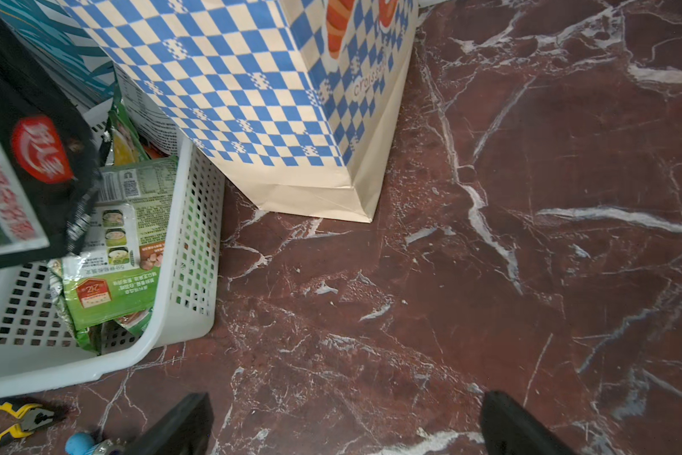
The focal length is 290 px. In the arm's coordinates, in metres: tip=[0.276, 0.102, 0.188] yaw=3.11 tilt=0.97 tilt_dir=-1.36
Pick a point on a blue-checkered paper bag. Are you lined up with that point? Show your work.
Blue-checkered paper bag: pixel (272, 72)
Going straight down, the gripper lands at: (411, 400)
Gap right in the image ≈ -0.043 m
Gap up in the image ≈ 0.163 m
Image right, in the arm's axes = (cos(yaw), sin(yaw)) = (cos(3.11), sin(3.11)) = (-1.000, 0.032)
Image up, in the arm's axes = (-sin(yaw), cos(yaw)) = (-0.032, -1.000)
Move = gap right * image right + gap up * image up = -0.043 * (-1.000, 0.032) + 0.163 * (-0.032, -1.000) = (0.038, -0.164) m
Goal = tip + move = (0.276, 0.102) + (0.038, -0.164) = (0.314, -0.062) m
Length of the move = sqrt(0.038^2 + (-0.164)^2) = 0.168 m
Lined up (within 0.02 m)? 0.168 >= 0.02, so no
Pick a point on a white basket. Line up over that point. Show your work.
White basket: pixel (24, 355)
Going straight down, the gripper lands at: (411, 400)
Gap right in the image ≈ -0.425 m
Gap up in the image ≈ 0.037 m
Image right, in the arm's axes = (cos(yaw), sin(yaw)) = (cos(3.11), sin(3.11)) = (-1.000, 0.032)
Image up, in the arm's axes = (-sin(yaw), cos(yaw)) = (-0.032, -1.000)
Move = gap right * image right + gap up * image up = -0.425 * (-1.000, 0.032) + 0.037 * (-0.032, -1.000) = (0.424, -0.051) m
Goal = tip + move = (0.276, 0.102) + (0.424, -0.051) = (0.700, 0.051) m
Length of the move = sqrt(0.424^2 + (-0.051)^2) = 0.427 m
Already lined up (within 0.02 m)? 0.427 >= 0.02, so no
